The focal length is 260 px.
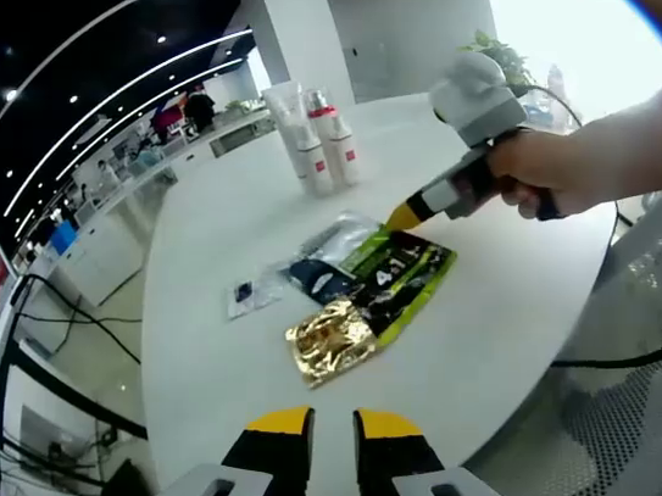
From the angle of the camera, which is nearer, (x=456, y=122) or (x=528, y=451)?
(x=528, y=451)

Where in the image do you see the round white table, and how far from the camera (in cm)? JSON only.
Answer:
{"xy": [213, 216], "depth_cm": 46.1}

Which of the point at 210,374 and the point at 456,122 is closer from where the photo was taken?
the point at 456,122

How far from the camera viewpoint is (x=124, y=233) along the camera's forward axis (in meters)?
1.997

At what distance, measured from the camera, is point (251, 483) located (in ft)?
0.149

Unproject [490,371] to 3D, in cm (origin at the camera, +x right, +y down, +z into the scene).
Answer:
(11.4, 8.2, 14.1)

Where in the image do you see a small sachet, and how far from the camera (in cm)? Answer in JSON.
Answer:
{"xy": [252, 293], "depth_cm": 26.4}

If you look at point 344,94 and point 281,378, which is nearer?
point 281,378

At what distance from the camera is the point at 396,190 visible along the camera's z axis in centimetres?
35.5

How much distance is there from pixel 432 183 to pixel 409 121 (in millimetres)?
605

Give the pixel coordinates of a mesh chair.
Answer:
[628, 461]

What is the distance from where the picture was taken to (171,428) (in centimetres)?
15.7

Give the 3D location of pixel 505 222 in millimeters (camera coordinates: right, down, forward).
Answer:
(204, -39, 255)

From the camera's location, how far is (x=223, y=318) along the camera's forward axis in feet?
0.807

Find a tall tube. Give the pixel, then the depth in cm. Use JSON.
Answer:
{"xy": [290, 109], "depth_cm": 32.7}

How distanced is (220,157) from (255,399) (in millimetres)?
1029

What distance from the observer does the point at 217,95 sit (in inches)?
167.60

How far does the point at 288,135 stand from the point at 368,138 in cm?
32.0

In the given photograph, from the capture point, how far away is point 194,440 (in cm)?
14.6

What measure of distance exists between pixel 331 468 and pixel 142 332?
0.301 meters

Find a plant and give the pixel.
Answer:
(500, 59)

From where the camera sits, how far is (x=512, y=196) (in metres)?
0.186
